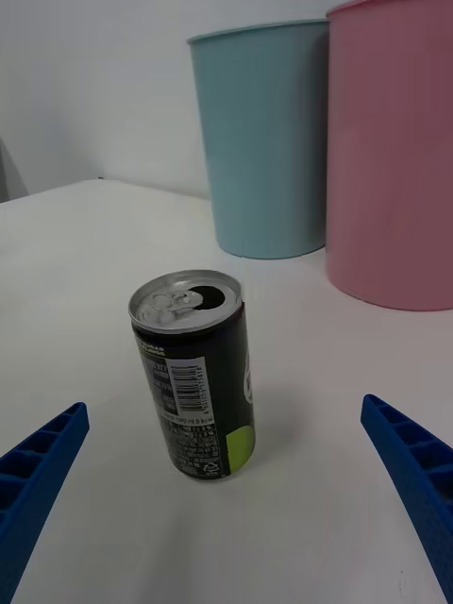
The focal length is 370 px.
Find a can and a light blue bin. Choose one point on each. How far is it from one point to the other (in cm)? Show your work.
Can: pixel (192, 343), depth ≈ 15.3 cm
Light blue bin: pixel (263, 109), depth ≈ 34.6 cm
Difference in the image plane ≈ 20.5 cm
Depth difference = 34.6 − 15.3 = 19.3 cm
Straight-line distance = √(difference in the image plane² + depth difference²) = √(20.5² + 19.3²) = 28.2 cm
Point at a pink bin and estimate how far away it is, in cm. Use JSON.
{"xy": [391, 183], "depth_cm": 27.7}
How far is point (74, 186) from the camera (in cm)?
87.1
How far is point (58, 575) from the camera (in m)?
0.170
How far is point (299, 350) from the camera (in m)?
0.289
